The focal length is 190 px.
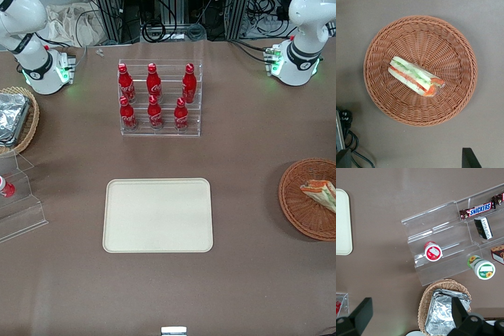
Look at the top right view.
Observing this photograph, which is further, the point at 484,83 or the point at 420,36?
the point at 484,83

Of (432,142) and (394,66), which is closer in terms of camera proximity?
(394,66)

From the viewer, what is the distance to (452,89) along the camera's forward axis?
0.546 meters

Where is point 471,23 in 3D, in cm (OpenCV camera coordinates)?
(14.0, -16.2, 50.4)

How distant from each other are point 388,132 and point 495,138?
333mm

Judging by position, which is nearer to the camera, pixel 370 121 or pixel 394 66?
pixel 394 66

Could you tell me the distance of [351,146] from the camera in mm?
630

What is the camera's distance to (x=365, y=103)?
0.591 meters

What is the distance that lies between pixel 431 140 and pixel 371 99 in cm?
22.5

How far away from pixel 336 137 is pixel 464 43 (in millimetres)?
417

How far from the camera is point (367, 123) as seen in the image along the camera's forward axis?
609mm

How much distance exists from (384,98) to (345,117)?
0.429ft

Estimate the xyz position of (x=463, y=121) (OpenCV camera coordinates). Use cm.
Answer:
(13.4, 11.3, 58.4)

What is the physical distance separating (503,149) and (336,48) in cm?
58.7

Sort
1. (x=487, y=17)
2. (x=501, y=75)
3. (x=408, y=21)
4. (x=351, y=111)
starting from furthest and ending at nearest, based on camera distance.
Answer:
(x=351, y=111) > (x=501, y=75) > (x=487, y=17) > (x=408, y=21)

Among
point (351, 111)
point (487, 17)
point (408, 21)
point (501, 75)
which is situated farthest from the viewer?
point (351, 111)

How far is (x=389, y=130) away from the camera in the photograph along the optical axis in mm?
610

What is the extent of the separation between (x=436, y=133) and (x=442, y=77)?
0.184 meters

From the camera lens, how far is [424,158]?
63.0 cm

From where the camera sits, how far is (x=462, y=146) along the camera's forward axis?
1.998 feet

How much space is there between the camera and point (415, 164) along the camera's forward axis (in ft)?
2.097

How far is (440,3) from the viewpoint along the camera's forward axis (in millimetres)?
496

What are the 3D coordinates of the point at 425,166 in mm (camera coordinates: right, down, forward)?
(20, 266, 638)
